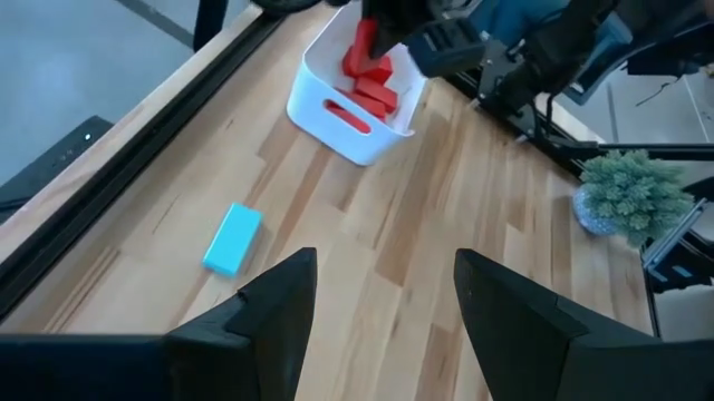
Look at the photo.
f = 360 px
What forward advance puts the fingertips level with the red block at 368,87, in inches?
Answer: The red block at 368,87 is 16.0 inches ahead.
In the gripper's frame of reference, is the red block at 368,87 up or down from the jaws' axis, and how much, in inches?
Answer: It's 1.5 inches up in the gripper's frame.
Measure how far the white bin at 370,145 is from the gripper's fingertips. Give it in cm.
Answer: The gap is 30.0 centimeters.
